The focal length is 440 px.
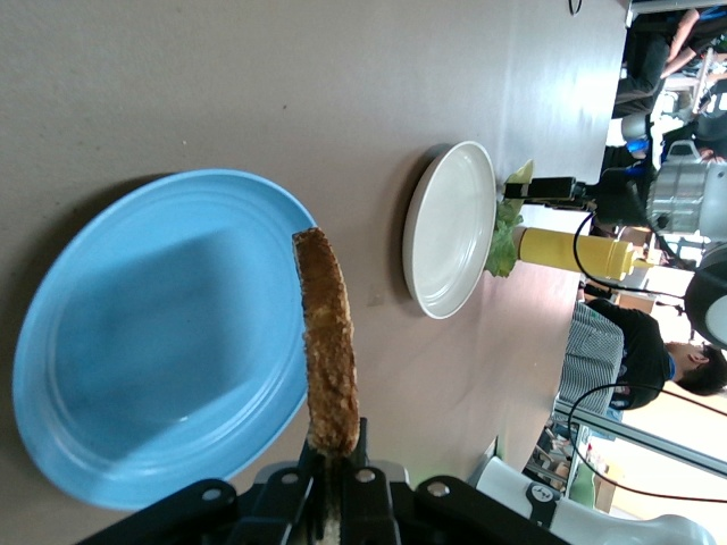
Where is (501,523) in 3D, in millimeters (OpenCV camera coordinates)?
(29, 54, 96)

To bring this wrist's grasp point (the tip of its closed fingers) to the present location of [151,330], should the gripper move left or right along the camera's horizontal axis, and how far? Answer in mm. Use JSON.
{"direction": "left", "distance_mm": 112}

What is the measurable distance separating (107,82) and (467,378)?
63.6 centimetres

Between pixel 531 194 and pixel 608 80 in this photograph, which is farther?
pixel 608 80

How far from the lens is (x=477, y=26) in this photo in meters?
0.492

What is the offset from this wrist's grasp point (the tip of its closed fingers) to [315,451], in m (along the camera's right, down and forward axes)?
(-0.005, -0.009, -0.031)

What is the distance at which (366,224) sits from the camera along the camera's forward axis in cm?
40.3

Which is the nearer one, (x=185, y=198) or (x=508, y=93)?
(x=185, y=198)

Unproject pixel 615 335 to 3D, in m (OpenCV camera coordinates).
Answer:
(1.090, 0.256, 1.922)

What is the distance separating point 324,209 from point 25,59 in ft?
0.669

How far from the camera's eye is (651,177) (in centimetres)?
52.2

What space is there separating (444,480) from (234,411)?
0.754 feet

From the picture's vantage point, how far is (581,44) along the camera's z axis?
828 mm

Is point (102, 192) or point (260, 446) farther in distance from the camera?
point (260, 446)

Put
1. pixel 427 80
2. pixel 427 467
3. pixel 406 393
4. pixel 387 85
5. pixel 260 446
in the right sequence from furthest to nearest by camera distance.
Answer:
pixel 427 467 → pixel 406 393 → pixel 427 80 → pixel 387 85 → pixel 260 446

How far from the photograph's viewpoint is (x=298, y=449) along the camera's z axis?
0.390 metres

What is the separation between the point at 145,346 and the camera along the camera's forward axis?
0.248 metres

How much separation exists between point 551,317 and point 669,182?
68.3cm

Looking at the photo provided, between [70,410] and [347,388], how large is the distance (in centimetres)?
17.4

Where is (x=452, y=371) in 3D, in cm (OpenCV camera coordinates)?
(12.7, 14.0, 65.3)

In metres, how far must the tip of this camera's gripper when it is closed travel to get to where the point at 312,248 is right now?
0.074

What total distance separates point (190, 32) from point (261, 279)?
6.06 inches

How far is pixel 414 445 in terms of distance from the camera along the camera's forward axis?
1.958ft

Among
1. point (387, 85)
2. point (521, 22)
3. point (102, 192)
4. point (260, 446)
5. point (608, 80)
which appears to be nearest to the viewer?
point (102, 192)

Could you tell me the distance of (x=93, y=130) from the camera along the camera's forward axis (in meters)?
0.211

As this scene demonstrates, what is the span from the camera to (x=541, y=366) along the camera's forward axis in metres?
1.170

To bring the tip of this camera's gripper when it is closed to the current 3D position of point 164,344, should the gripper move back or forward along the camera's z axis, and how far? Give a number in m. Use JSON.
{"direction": "forward", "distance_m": 0.092}
